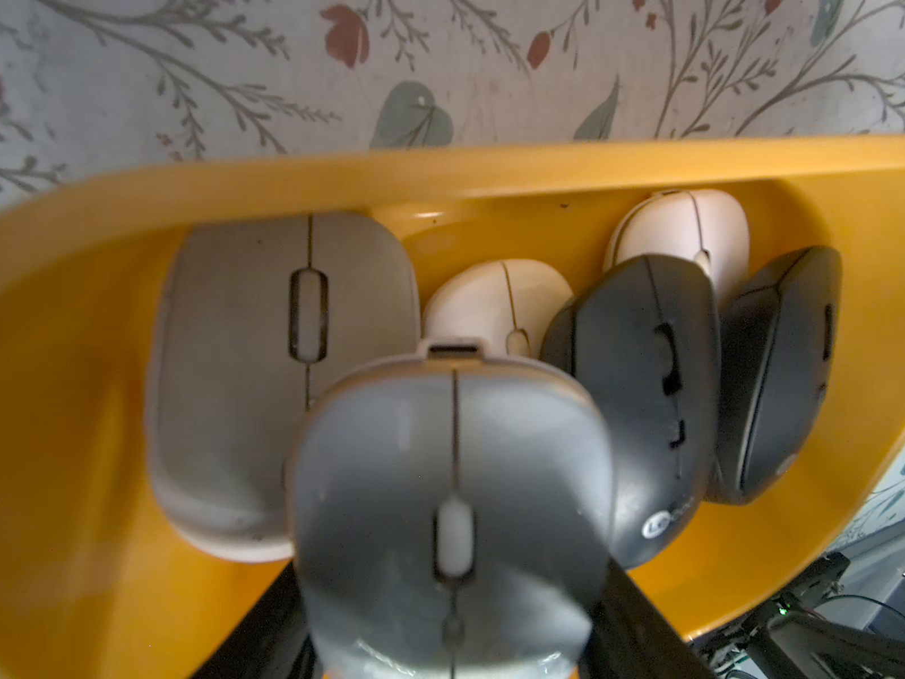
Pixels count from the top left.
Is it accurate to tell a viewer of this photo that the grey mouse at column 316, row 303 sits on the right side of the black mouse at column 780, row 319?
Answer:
no
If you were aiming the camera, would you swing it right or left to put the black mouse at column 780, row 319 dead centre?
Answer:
right
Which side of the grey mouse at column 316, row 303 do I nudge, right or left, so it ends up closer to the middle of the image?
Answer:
left
